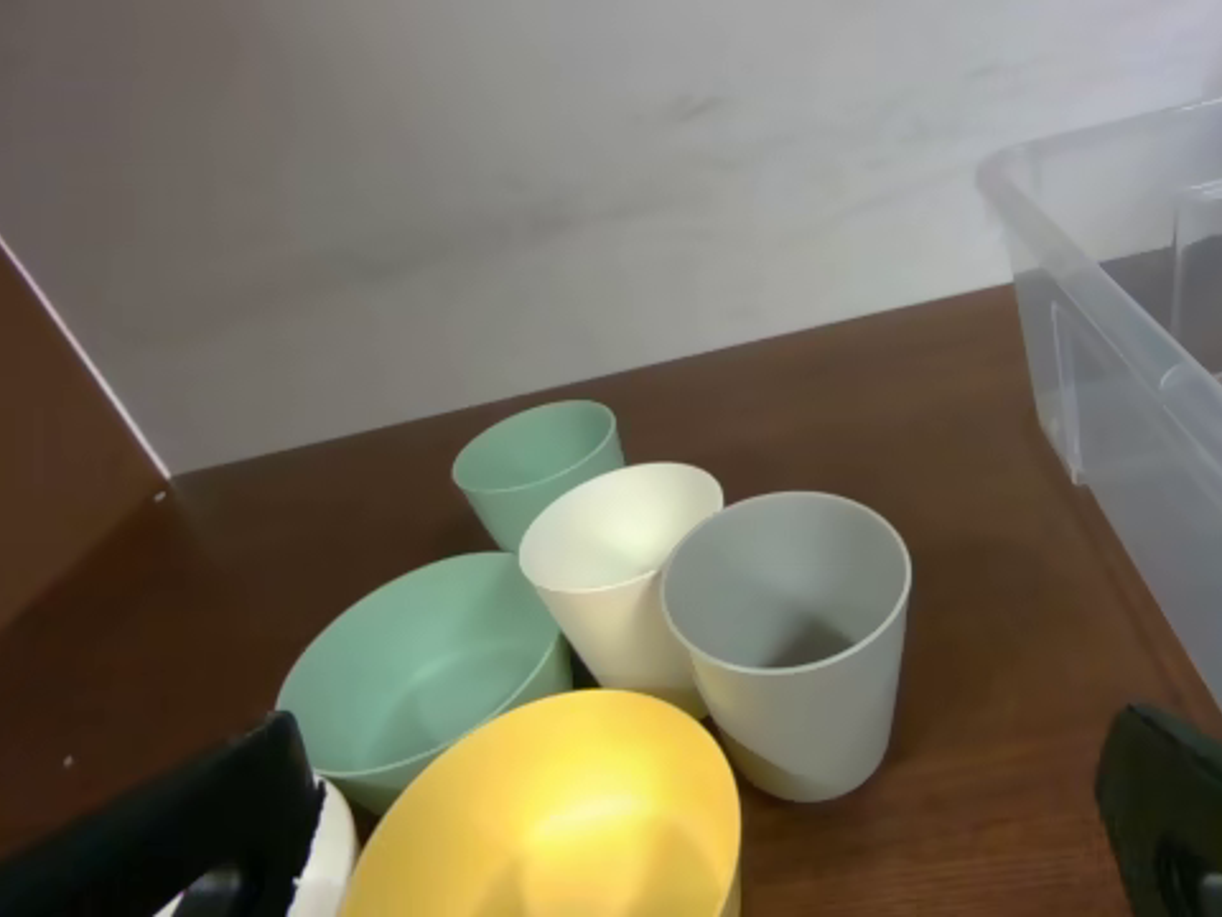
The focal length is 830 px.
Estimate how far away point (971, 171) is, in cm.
55.6
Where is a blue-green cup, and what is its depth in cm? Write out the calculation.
Location: (551, 447)
Opposite edges: (474, 511), (603, 407)
Size in the image = √((603 − 474)² + (511 − 407)²) = 166 px
Real size ≈ 7.7 cm
Depth = focal length × real size ÷ size in the image = 830 × 7.7 ÷ 166 = 38.5 cm
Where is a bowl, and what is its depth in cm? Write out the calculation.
Location: (568, 816)
Opposite edges: (398, 803), (737, 803)
Size in the image = 737 − 398 = 339 px
Real size ≈ 10.8 cm
Depth = focal length × real size ÷ size in the image = 830 × 10.8 ÷ 339 = 26.4 cm
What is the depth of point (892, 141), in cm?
54.9
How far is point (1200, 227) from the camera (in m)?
0.398
